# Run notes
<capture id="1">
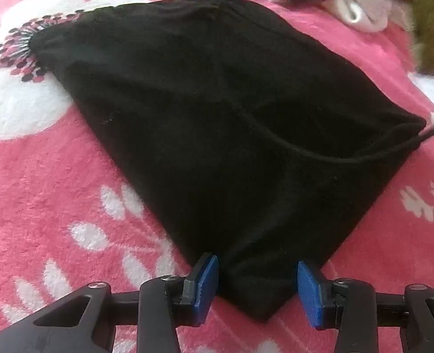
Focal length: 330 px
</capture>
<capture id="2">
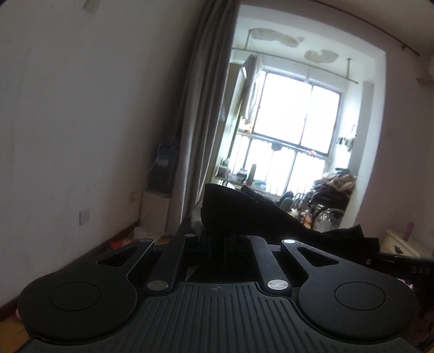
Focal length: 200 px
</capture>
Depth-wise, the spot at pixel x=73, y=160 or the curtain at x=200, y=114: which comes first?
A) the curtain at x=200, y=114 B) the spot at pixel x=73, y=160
B) the spot at pixel x=73, y=160

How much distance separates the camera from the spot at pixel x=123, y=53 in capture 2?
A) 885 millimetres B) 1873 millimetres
A) 885 millimetres

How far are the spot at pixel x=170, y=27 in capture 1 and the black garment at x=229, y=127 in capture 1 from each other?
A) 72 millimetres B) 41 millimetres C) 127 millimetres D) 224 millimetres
C) 127 millimetres

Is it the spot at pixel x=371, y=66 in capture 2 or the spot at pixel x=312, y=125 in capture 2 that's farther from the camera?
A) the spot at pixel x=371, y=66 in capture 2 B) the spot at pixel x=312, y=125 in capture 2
B) the spot at pixel x=312, y=125 in capture 2

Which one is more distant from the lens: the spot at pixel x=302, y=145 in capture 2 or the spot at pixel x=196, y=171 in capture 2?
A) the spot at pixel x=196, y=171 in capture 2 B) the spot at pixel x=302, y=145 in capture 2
B) the spot at pixel x=302, y=145 in capture 2

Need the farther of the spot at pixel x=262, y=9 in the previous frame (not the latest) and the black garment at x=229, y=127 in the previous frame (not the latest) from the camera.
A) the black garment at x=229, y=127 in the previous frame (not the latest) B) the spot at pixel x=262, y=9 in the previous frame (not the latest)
B) the spot at pixel x=262, y=9 in the previous frame (not the latest)

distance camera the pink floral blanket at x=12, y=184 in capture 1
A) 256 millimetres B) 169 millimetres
B) 169 millimetres

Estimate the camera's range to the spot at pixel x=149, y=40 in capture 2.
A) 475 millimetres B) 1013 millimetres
B) 1013 millimetres

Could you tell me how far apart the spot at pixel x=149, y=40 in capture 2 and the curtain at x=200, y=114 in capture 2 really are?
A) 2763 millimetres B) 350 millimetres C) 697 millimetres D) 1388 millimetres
C) 697 millimetres

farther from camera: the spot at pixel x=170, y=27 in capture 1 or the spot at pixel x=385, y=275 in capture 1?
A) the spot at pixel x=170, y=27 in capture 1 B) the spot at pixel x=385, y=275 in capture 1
A) the spot at pixel x=170, y=27 in capture 1

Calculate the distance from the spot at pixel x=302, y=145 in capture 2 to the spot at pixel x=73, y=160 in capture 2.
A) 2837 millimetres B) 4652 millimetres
A) 2837 millimetres

